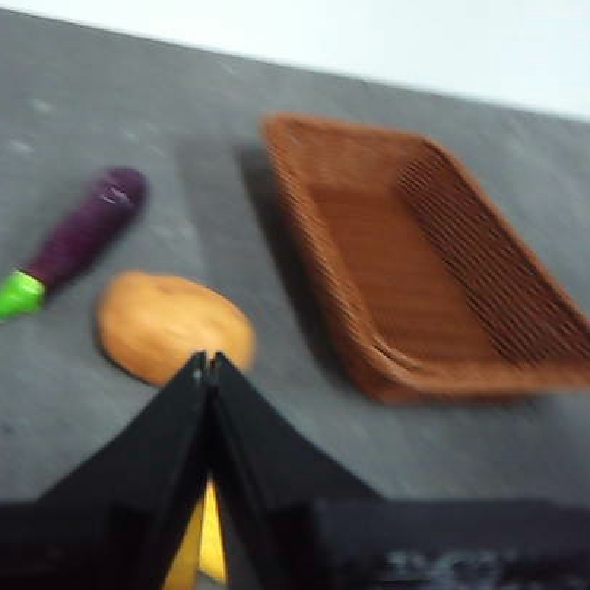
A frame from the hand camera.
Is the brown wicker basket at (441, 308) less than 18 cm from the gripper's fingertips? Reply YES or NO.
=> NO.
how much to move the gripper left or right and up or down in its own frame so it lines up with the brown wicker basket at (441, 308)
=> Right: 18.5 cm, down: 16.3 cm.
